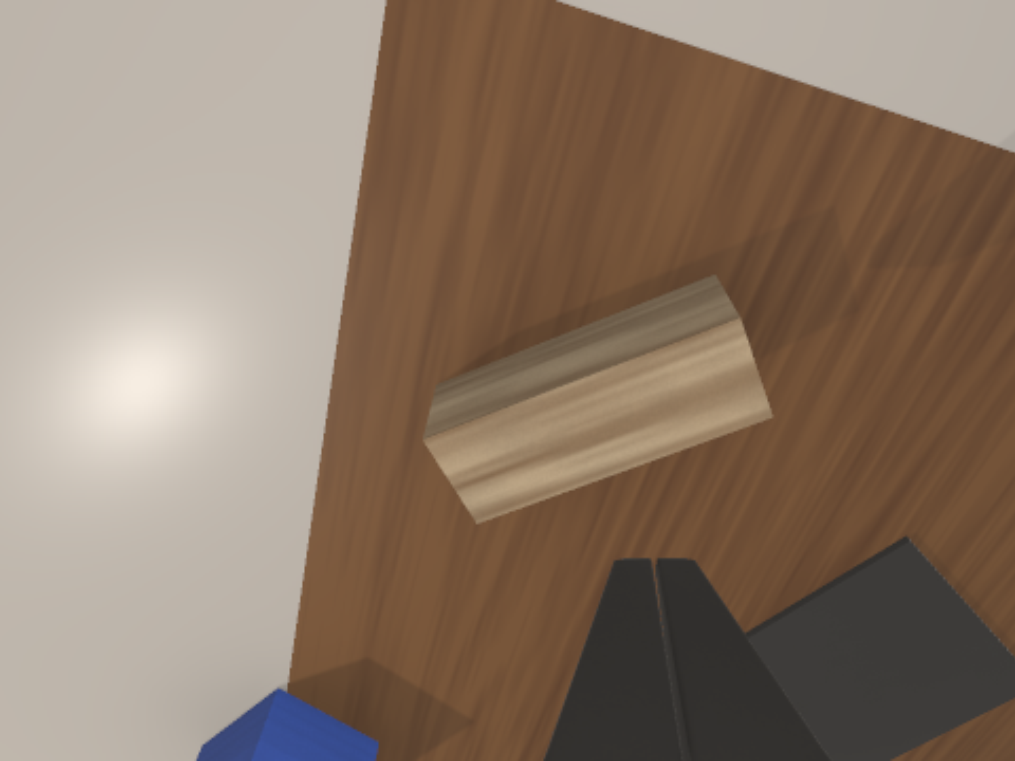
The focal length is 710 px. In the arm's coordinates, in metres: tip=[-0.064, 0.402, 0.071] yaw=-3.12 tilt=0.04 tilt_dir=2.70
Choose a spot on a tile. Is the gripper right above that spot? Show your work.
Tile: pixel (887, 658)
Spot straight below the gripper: (632, 455)
Gap right in the image ≈ 0.091 m
Gap up in the image ≈ -0.101 m
Image right, in the arm's axes = (cos(yaw), sin(yaw)) = (cos(-3.12), sin(-3.12)) = (-1.000, -0.022)
Image up, in the arm's axes = (-sin(yaw), cos(yaw)) = (0.022, -1.000)
Move = gap right × image right + gap up × image up = 0.091 × (-1.000, -0.022) + (-0.101) × (0.022, -1.000) = (-0.093, 0.099) m
Goal = tip + move = (-0.064, 0.402) + (-0.093, 0.099) = (-0.157, 0.501) m
Length of the move = √((-0.093)² + 0.099²) = 0.136 m
Lined up (within 0.02 m)? 0.136 ≥ 0.02, so no
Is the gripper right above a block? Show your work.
Block: pixel (597, 400)
Spot straight below the gripper: (632, 455)
Gap right in the image ≈ -0.009 m
Gap up in the image ≈ 0.015 m
Image right, in the arm's axes = (cos(yaw), sin(yaw)) = (cos(-3.12), sin(-3.12)) = (-1.000, -0.022)
Image up, in the arm's axes = (-sin(yaw), cos(yaw)) = (0.022, -1.000)
Move = gap right × image right + gap up × image up = -0.009 × (-1.000, -0.022) + 0.015 × (0.022, -1.000) = (0.009, -0.015) m
Goal = tip + move = (-0.064, 0.402) + (0.009, -0.015) = (-0.055, 0.387) m
Length of the move = √(0.009² + (-0.015)²) = 0.017 m
Lined up (within 0.02 m)? 0.017 < 0.02, so yes
